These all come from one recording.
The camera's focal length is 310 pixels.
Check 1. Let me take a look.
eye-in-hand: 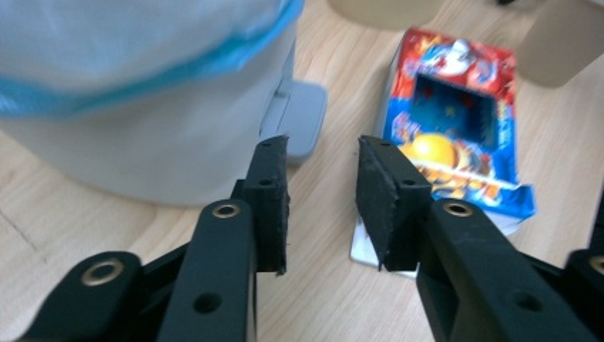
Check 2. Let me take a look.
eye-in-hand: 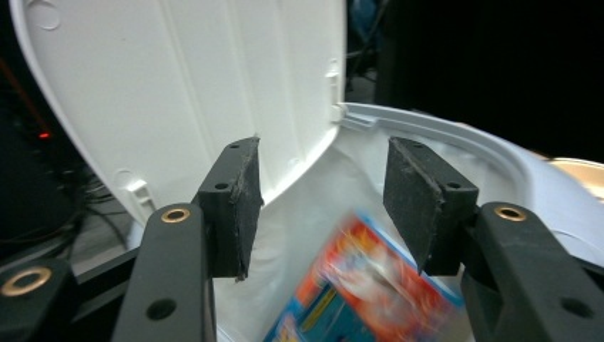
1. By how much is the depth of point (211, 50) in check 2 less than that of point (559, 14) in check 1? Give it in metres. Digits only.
0.111
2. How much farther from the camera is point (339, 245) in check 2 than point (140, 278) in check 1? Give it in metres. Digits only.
0.125
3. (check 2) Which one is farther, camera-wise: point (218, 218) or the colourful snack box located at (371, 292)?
colourful snack box located at (371, 292)
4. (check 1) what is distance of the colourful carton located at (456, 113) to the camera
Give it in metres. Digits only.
0.266
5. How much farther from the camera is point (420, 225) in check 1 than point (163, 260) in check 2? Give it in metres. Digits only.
0.022
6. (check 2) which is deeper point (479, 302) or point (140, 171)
point (140, 171)
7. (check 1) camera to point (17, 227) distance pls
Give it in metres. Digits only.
0.201
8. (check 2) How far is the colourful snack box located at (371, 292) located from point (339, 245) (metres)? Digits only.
0.032
